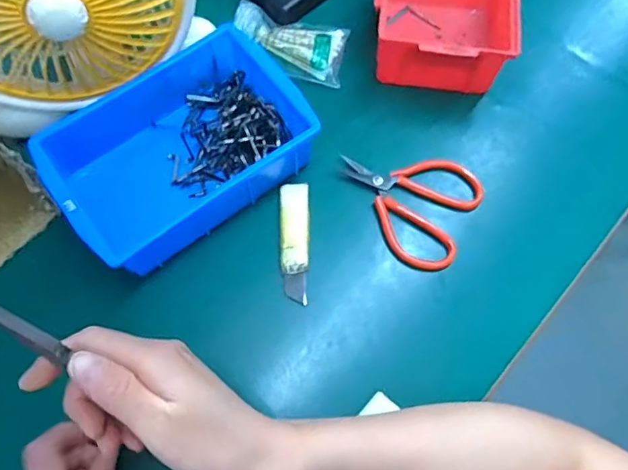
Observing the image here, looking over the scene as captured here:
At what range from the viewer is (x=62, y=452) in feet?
1.093

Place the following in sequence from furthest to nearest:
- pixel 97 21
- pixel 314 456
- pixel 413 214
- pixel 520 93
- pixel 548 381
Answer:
1. pixel 548 381
2. pixel 520 93
3. pixel 413 214
4. pixel 97 21
5. pixel 314 456

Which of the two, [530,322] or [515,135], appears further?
[515,135]

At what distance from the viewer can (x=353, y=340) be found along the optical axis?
41.6 centimetres

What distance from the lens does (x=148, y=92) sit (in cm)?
45.7

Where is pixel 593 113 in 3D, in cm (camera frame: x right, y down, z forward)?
(27.3, -11.9, 49.5)

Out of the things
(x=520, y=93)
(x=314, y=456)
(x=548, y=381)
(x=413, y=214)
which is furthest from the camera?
(x=548, y=381)

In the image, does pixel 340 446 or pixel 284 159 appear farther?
pixel 284 159

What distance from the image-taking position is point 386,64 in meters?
0.481

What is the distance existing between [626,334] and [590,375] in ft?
0.496

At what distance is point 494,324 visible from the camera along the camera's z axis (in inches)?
16.51

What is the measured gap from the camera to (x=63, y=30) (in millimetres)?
374

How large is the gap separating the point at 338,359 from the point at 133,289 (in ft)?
0.591

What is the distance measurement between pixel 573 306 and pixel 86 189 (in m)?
1.342

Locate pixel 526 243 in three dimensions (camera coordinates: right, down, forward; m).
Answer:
(0.186, 0.007, 0.444)

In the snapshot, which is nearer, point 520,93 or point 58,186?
point 58,186

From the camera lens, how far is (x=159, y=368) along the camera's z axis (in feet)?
0.902

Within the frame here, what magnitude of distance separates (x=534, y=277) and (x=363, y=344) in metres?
0.156

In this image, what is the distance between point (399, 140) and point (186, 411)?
12.45 inches

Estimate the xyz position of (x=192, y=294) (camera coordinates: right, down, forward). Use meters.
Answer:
(-0.101, 0.050, 0.428)

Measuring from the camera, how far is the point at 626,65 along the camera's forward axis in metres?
0.520

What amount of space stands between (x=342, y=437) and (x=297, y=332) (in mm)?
124

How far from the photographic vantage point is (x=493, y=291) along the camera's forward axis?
42.9cm
